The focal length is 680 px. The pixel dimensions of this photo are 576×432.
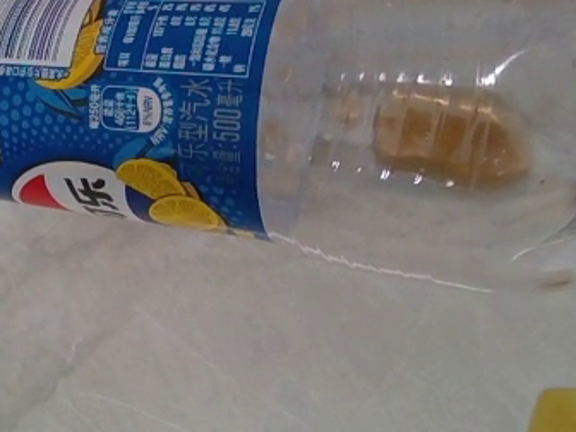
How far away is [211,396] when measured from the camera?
187 millimetres

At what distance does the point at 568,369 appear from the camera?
169mm

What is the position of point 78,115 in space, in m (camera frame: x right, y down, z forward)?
(-0.042, -0.020, 0.129)

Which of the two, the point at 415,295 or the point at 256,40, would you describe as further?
the point at 415,295

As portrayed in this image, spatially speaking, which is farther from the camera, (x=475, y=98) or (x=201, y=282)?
(x=201, y=282)

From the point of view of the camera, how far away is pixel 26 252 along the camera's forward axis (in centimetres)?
19.8

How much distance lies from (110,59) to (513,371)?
118 mm

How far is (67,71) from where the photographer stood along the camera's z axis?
0.128 metres

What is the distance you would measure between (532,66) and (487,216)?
2.7 cm

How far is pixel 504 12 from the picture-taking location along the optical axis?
12.1cm

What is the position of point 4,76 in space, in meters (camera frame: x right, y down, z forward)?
(-0.059, -0.029, 0.131)

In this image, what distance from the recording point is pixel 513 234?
130mm

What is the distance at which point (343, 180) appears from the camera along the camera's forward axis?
125 millimetres

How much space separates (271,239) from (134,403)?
3.23 inches

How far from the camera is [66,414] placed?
0.645 feet

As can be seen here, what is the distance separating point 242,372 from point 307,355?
19 mm

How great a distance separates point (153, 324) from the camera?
0.624ft

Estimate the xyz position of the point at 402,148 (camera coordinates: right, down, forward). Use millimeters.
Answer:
(19, -12, 122)

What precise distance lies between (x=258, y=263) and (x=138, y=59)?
7.5 centimetres

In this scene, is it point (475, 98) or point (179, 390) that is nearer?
point (475, 98)
